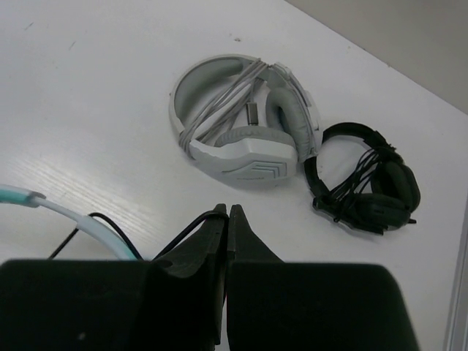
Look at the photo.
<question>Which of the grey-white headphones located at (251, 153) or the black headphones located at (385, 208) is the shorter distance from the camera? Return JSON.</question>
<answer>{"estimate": "grey-white headphones"}</answer>
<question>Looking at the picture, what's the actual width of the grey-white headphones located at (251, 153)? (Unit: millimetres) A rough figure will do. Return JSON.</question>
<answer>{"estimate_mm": 200}</answer>
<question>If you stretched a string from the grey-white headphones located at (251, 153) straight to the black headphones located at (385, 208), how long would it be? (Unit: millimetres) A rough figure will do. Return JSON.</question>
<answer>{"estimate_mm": 215}</answer>
